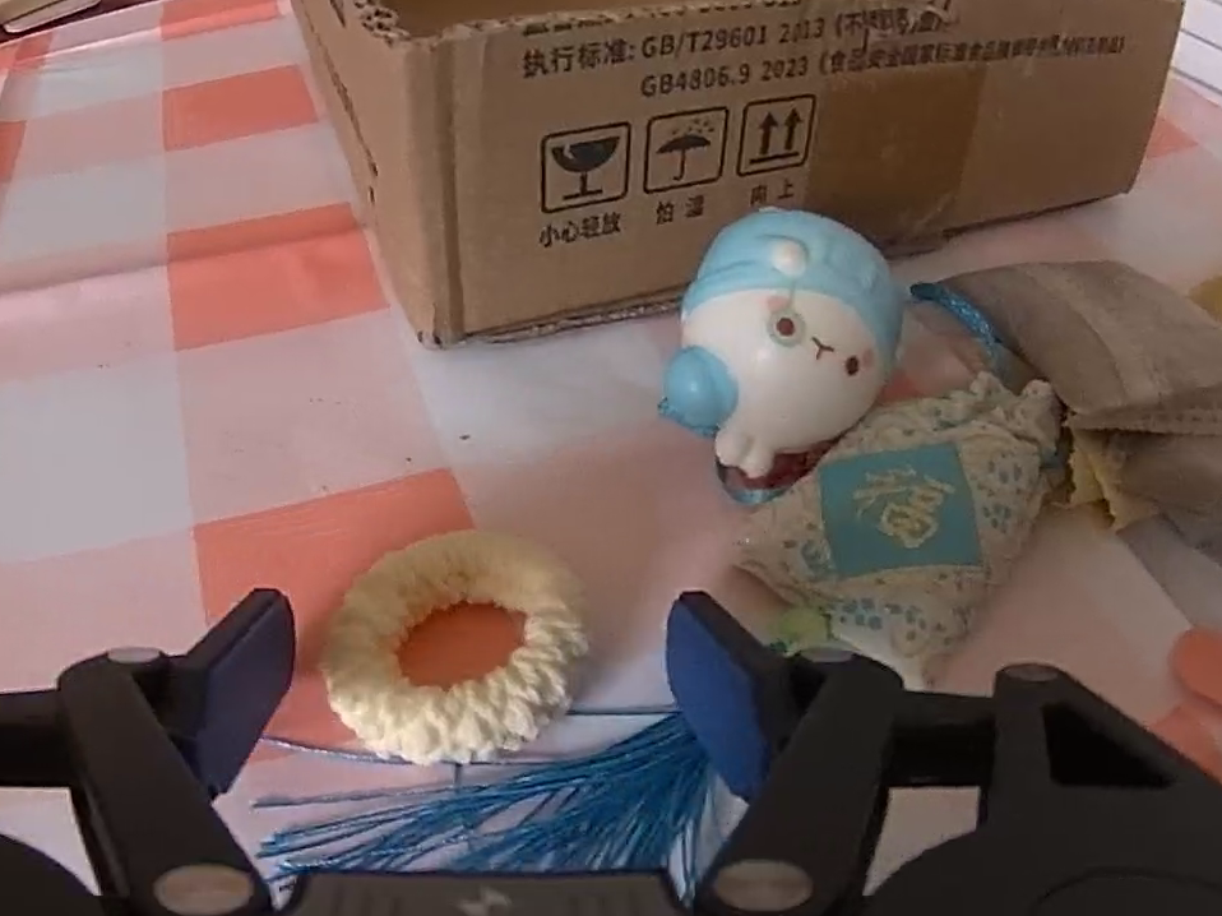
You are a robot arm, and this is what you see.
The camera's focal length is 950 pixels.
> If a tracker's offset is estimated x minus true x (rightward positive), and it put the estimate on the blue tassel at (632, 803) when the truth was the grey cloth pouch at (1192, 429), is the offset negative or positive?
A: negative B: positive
A: negative
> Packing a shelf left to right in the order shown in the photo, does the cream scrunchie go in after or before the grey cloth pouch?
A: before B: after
A: before
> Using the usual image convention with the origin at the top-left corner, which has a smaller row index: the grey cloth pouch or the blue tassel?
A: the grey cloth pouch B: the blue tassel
A: the grey cloth pouch
